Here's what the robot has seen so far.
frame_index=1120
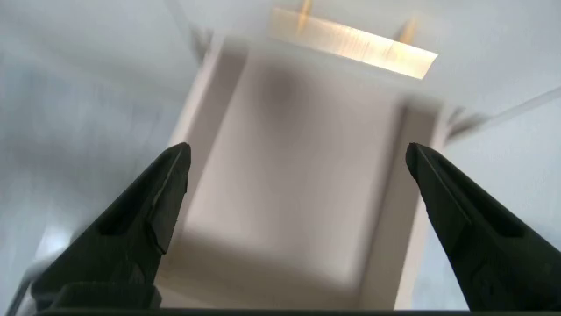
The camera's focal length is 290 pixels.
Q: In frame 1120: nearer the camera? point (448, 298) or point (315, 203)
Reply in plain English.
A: The closer one is point (315, 203).
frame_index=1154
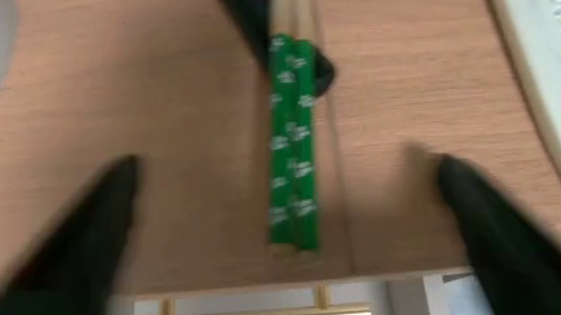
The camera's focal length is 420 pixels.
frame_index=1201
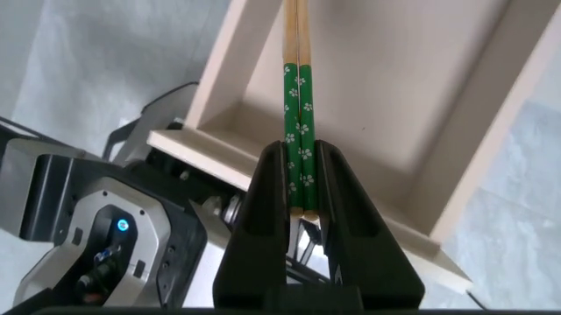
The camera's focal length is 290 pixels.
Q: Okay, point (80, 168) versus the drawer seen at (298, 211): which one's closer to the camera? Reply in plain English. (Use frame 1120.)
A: The drawer seen at (298, 211) is closer.
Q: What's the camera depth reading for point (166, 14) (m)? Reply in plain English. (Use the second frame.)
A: 0.182 m, roughly.
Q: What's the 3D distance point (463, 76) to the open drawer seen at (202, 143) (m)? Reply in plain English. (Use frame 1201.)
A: Roughly 0.402 m.
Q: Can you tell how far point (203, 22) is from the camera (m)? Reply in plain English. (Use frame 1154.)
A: Around 0.181 m.
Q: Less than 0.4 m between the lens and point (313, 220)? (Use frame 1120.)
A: No
